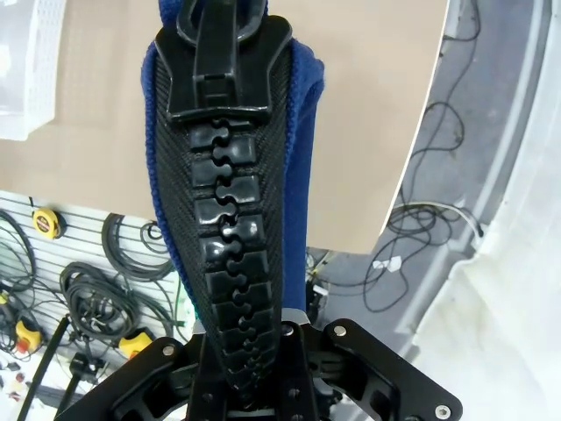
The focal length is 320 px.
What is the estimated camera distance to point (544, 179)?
3.030 feet

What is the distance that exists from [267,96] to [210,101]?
12 millimetres

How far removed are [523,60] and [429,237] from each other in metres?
0.895

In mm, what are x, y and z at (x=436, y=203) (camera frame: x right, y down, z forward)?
(677, -71, 1229)

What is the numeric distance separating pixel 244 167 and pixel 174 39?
0.038 m

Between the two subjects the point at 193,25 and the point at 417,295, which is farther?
the point at 417,295

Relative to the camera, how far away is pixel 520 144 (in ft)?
3.429

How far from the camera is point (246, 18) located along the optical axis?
0.071 meters

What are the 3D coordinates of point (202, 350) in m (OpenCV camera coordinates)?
(-0.023, 0.042, 0.097)

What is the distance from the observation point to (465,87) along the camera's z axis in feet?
3.359

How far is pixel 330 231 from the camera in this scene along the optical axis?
423 mm

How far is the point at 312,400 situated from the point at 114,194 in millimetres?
392

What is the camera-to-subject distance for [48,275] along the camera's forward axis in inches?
21.86

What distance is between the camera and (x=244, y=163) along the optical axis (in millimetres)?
66

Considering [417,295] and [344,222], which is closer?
[344,222]

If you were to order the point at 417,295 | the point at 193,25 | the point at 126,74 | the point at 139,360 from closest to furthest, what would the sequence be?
the point at 193,25, the point at 139,360, the point at 126,74, the point at 417,295

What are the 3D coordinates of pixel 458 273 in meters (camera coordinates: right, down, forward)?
(0.878, 0.254, 1.342)

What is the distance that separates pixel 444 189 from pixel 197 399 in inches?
53.40

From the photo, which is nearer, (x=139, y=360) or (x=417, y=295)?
(x=139, y=360)

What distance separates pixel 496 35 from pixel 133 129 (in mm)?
1353

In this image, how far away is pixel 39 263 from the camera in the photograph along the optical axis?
546 mm

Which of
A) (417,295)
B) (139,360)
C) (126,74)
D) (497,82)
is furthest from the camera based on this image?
(417,295)

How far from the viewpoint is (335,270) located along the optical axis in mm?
1415
